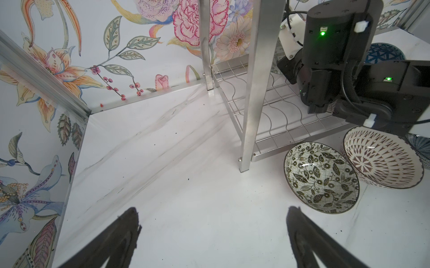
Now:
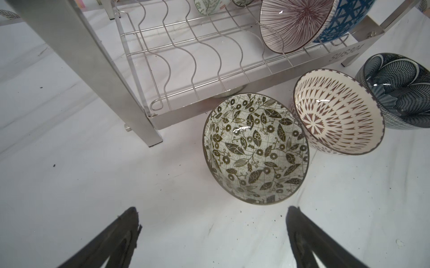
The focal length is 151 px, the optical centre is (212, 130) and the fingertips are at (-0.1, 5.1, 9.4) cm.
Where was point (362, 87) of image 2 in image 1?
[401, 139]
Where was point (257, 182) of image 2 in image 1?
[320, 202]
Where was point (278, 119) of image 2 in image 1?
[333, 159]
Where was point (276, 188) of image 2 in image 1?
[336, 206]
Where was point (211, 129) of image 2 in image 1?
[286, 164]
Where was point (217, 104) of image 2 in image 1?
[290, 148]
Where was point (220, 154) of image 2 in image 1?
[291, 181]
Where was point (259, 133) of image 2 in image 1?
[318, 168]
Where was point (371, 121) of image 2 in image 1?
[412, 165]
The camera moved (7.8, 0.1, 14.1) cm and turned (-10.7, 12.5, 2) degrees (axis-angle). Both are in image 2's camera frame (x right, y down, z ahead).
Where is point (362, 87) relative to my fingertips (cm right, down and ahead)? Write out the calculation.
Same point in image 1: (401, 139)
Lens distortion: small
Corrected for the turn = (401, 139) rotated by (10.7, -12.5, -2) degrees = (335, 107)
Shift in x = 335 - 362 = -27 px
Pixels from centre = 335 - 212 = 123 px
Depth = (focal length × move right - pixels from centre × move ahead) / shift = (151 × 7.8 - 123 × 14.1) / (-27) = (1177.8 - 1734.3) / (-27) = -556.5 / (-27) = 20.6 cm
Right of the camera ≈ 20.4 cm
Down from the camera ≈ -5.5 cm
From the fingertips = (right, down, depth) - fingertips = (20.4, -5.5, 20.6) - (-0.1, 5.1, 9.4) = (20.5, -10.6, 11.2) cm
Would the fingertips close on that exact spot? no
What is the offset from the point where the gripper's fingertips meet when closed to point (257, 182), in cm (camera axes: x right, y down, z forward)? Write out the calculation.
Same point in image 1: (320, 202)
Lens distortion: small, but non-square pixels can throw off triangulation
Estimated depth ≈ 18.6 cm
Right of the camera ≈ 5.5 cm
Down from the camera ≈ 6.0 cm
From the fingertips = (right, down, depth) - fingertips = (5.5, 6.0, 18.6) - (-0.1, 5.1, 9.4) = (5.6, 0.9, 9.2) cm
Would the fingertips close on that exact spot? no
